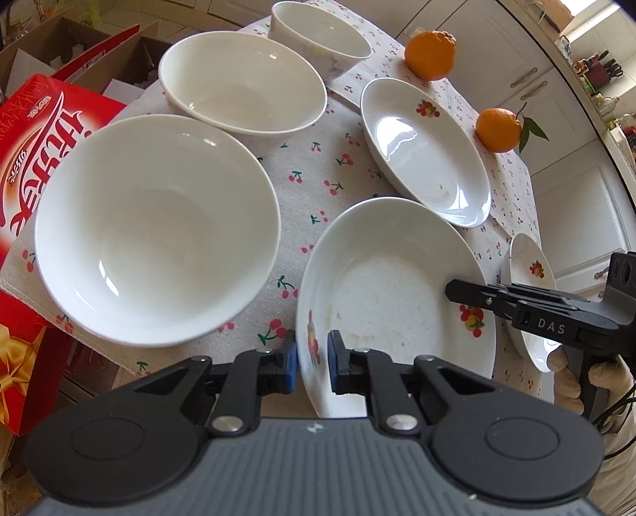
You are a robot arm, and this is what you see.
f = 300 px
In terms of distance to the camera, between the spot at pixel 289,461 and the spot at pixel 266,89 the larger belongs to the spot at pixel 266,89.
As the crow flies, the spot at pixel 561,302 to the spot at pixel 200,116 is 28.8 cm.
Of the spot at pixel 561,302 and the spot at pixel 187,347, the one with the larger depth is the spot at pixel 561,302.
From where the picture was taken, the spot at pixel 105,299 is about 11.6 cm away.
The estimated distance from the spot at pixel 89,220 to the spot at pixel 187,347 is 8.6 cm.
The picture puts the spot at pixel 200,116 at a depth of 12.9 cm.
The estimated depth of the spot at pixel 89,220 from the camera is 11.6 cm.
